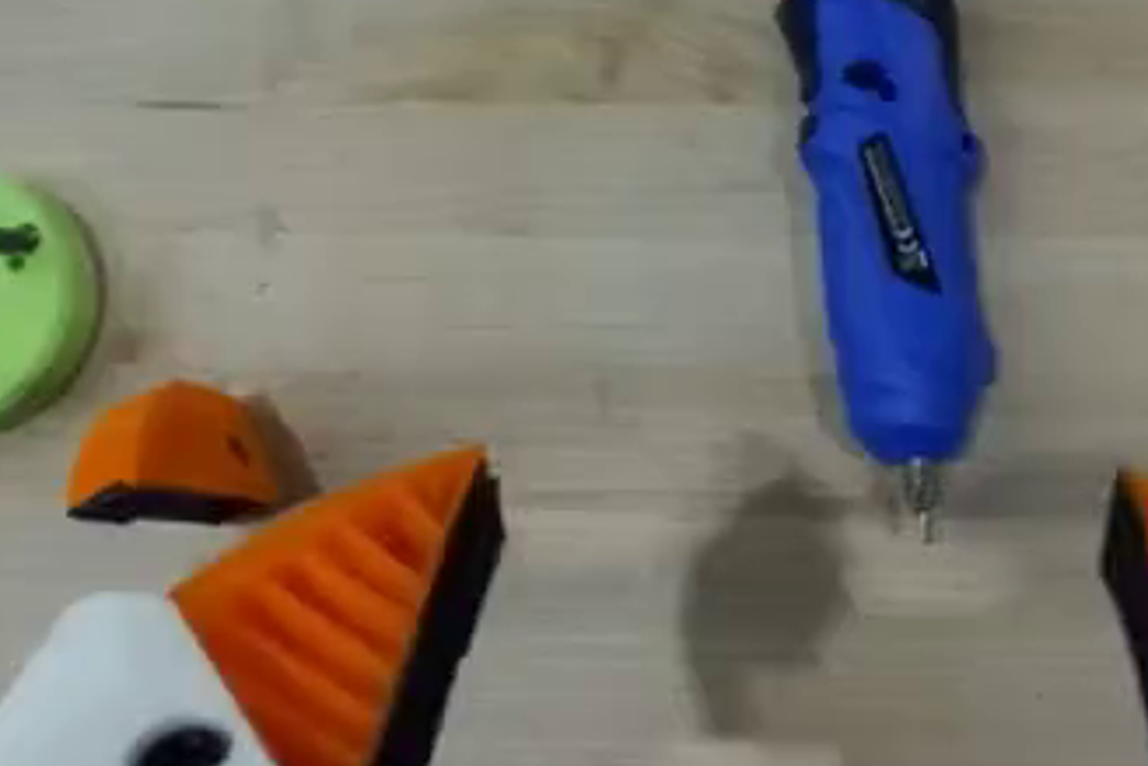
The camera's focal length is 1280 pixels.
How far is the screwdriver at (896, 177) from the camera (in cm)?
39.3
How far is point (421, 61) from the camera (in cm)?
44.3
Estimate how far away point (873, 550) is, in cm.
40.9
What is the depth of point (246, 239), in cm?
43.8
